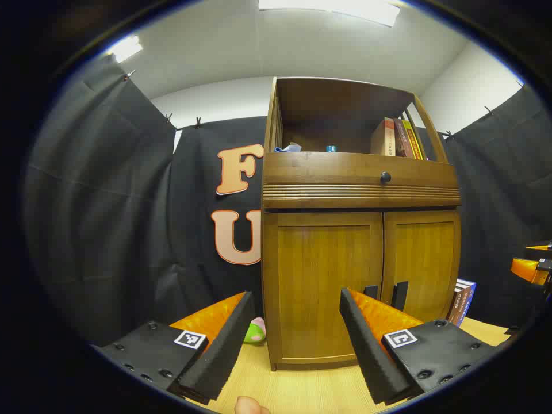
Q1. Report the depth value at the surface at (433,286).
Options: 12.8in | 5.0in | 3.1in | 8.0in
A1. 12.8in

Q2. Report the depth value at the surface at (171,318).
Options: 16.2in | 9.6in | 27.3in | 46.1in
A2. 27.3in

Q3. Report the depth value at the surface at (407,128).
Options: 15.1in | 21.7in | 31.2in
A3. 21.7in

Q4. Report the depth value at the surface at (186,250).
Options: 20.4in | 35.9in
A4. 35.9in

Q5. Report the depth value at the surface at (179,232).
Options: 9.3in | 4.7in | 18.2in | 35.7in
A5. 35.7in

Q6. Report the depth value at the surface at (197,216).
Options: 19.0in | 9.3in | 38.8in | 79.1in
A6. 38.8in

